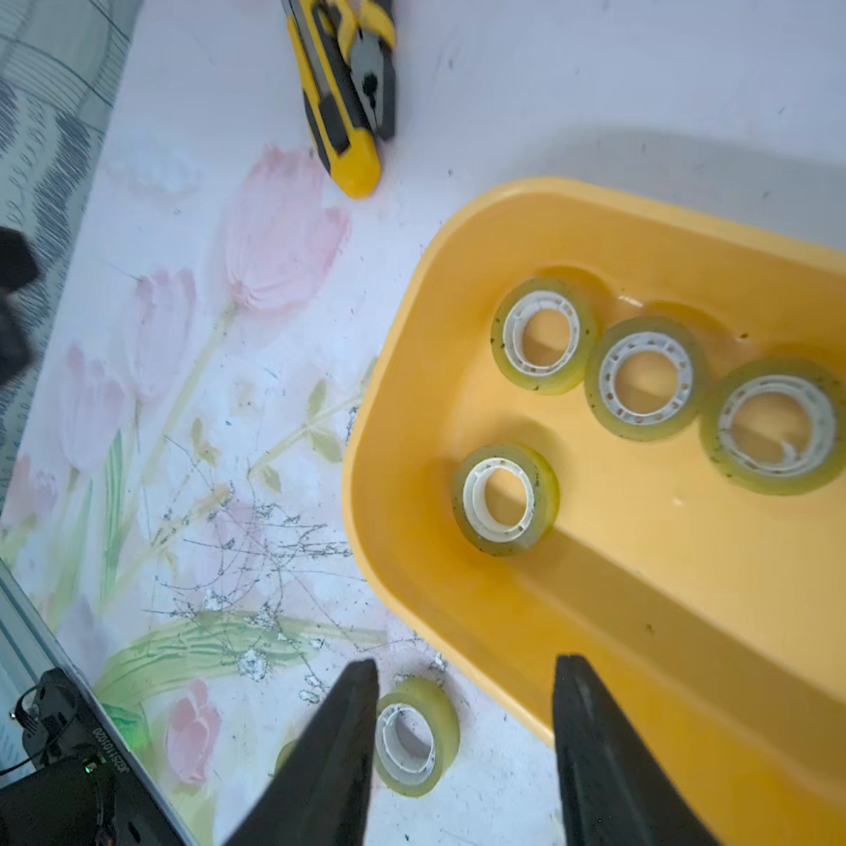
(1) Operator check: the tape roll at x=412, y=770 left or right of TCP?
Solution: left
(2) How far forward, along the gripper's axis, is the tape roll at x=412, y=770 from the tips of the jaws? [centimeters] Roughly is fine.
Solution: 8
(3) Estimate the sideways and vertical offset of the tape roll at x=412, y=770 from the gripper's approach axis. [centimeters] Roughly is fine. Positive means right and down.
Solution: -2, 17
